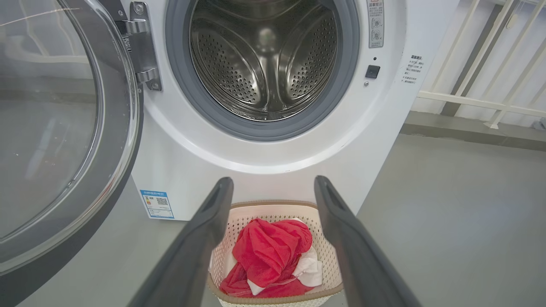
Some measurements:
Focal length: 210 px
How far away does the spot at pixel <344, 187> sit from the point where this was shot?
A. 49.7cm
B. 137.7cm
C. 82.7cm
A
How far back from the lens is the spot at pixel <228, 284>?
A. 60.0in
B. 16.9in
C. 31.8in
B
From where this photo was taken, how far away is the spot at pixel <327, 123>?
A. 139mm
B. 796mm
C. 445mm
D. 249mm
C
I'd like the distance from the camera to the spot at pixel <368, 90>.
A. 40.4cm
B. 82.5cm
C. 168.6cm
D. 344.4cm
A
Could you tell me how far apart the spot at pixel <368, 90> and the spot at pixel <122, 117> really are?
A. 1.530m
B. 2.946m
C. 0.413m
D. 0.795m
C
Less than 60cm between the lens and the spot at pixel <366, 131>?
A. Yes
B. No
A
